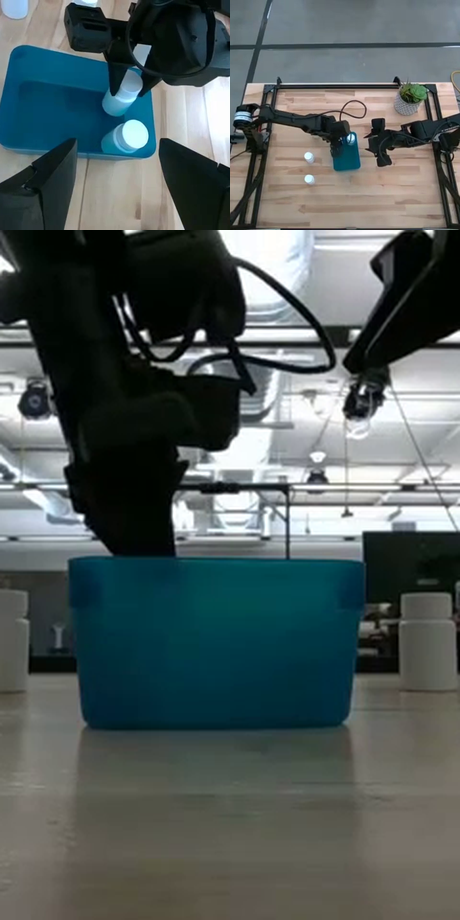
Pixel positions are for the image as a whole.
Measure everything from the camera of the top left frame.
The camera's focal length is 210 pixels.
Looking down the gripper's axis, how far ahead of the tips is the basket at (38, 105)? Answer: Around 188 millimeters.
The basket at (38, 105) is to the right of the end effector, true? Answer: No.
